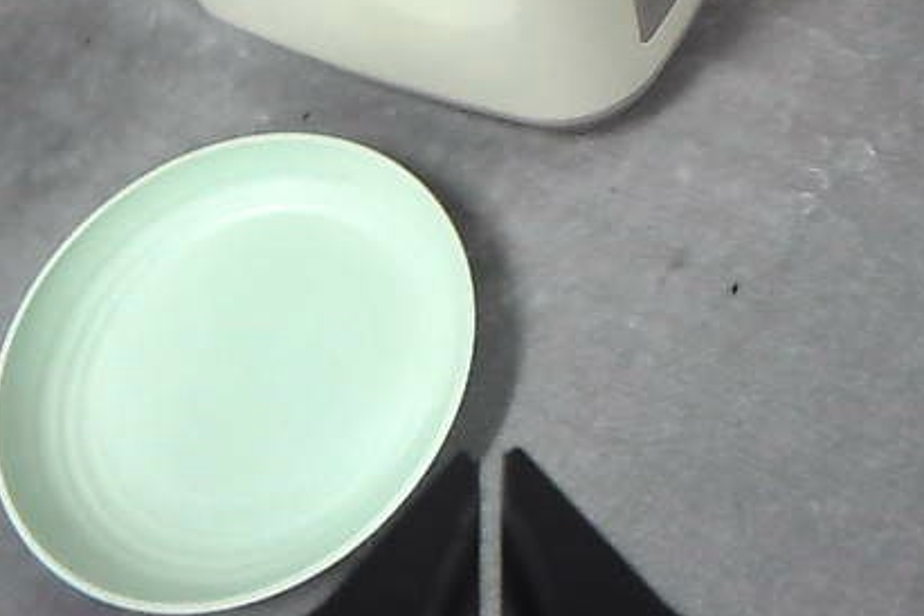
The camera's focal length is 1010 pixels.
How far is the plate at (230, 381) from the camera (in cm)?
37.5
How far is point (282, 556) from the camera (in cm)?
36.5
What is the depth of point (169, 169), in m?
0.448
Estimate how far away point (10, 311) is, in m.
0.460
